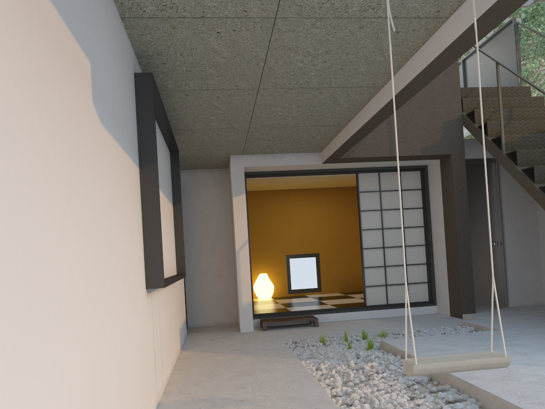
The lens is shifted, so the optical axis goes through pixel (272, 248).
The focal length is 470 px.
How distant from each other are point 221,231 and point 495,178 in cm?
377

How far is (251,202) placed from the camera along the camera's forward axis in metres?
9.00

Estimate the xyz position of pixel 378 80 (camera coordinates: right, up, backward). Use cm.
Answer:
(80, 127, -356)

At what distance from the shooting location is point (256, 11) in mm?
2457

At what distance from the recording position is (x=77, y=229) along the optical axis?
4.78 ft

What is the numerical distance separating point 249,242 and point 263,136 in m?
1.68

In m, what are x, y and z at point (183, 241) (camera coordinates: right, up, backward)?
(-0.89, 0.07, -4.68)

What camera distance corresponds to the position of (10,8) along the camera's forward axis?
3.43 ft

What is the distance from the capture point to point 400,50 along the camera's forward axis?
120 inches

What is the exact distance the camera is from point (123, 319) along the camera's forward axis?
2.08 meters

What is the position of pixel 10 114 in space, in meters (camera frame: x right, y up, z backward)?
(-0.57, 0.29, -1.02)

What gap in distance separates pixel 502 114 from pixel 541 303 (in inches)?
106

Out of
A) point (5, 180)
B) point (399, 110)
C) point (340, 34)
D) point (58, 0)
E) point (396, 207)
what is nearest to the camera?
point (5, 180)

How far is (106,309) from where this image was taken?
178 cm

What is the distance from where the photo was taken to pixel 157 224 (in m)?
2.77

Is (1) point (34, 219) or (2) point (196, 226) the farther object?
(2) point (196, 226)

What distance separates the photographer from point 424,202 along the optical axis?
21.5ft

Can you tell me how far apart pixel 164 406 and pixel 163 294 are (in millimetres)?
916

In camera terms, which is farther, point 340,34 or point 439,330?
point 439,330

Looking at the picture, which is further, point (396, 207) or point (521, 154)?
point (396, 207)

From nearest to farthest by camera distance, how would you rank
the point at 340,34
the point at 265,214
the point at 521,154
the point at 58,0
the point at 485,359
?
1. the point at 58,0
2. the point at 485,359
3. the point at 340,34
4. the point at 521,154
5. the point at 265,214

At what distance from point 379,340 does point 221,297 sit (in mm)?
2585

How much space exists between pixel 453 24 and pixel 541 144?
10.6ft
